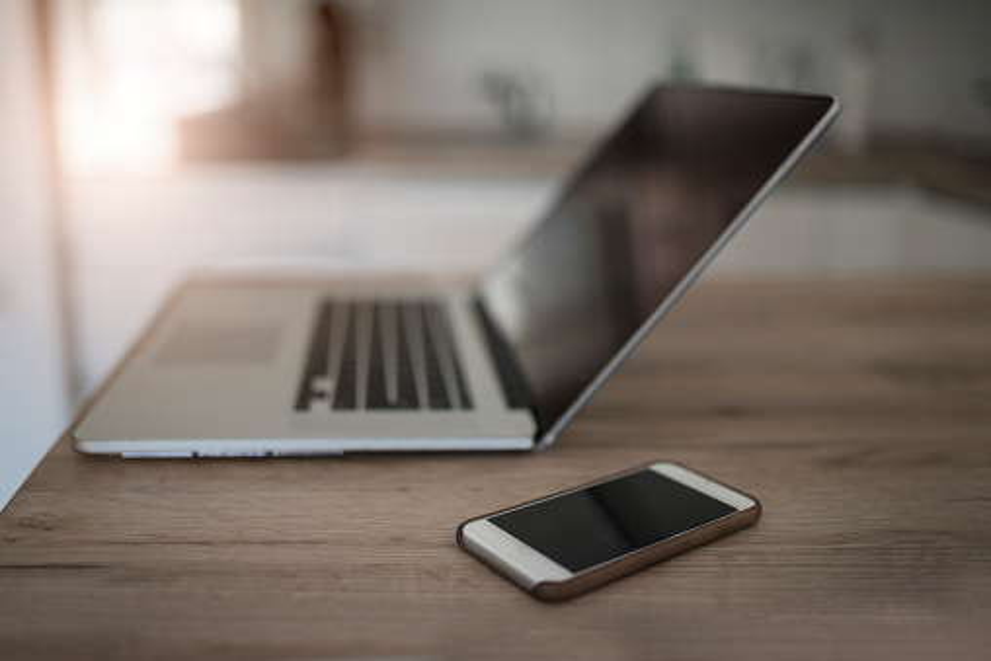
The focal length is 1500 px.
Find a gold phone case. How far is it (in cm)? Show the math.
Pixel: (636, 556)
Opposite edges: (469, 552), (757, 517)
Size in pixels = √((757 - 469)² + (552 - 517)²) = 290 px
True size ≈ 12.2 cm
Depth = focal length · true size / size in pixels = 1500 · 12.2 / 290 = 63.1 cm
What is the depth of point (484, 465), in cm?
73.6
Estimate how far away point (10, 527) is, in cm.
65.1
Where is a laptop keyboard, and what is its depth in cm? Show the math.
Pixel: (383, 357)
Opposite edges: (307, 357), (459, 361)
Size in pixels = √((459 - 307)² + (361 - 357)²) = 152 px
True size ≈ 8.7 cm
Depth = focal length · true size / size in pixels = 1500 · 8.7 / 152 = 85.9 cm
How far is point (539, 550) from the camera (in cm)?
63.3
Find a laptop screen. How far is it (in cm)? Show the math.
Pixel: (636, 231)
Opposite edges: (515, 359), (765, 94)
Size in pixels = √((765 - 515)² + (359 - 94)²) = 364 px
True size ≈ 20.4 cm
Depth = focal length · true size / size in pixels = 1500 · 20.4 / 364 = 84.1 cm
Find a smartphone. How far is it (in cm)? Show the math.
Pixel: (607, 529)
Opposite edges: (471, 552), (752, 498)
Size in pixels = √((752 - 471)² + (552 - 498)²) = 286 px
True size ≈ 12.4 cm
Depth = focal length · true size / size in pixels = 1500 · 12.4 / 286 = 65.0 cm
